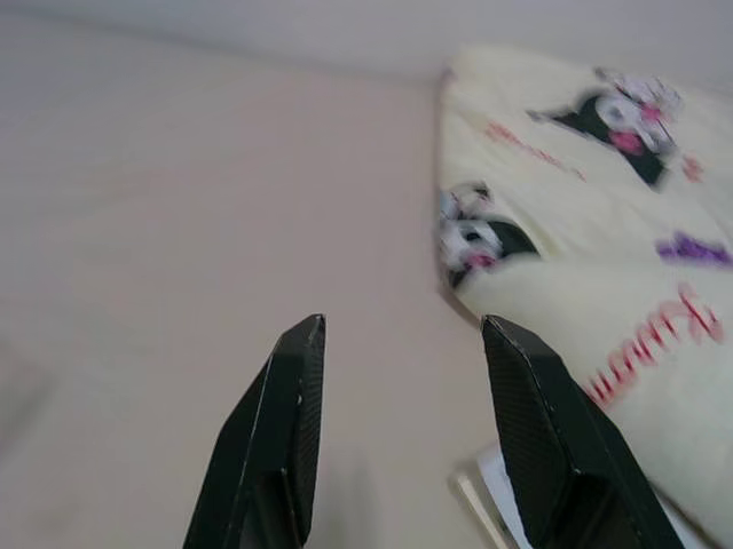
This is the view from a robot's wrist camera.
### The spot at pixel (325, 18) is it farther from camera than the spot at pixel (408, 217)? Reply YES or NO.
YES

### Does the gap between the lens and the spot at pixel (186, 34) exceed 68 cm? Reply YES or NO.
YES

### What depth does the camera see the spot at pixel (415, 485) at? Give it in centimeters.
38.3

